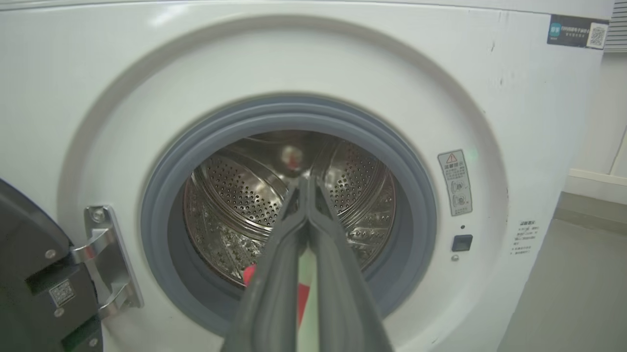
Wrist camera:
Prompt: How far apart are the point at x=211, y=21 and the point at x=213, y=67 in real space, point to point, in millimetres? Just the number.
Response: 37

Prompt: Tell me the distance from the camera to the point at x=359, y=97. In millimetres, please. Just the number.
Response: 225

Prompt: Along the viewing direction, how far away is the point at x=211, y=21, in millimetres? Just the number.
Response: 184

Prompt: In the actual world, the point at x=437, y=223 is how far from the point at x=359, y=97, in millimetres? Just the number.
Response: 174

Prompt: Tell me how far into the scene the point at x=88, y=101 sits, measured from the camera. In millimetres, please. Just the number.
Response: 199

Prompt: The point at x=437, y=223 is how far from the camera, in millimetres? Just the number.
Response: 280

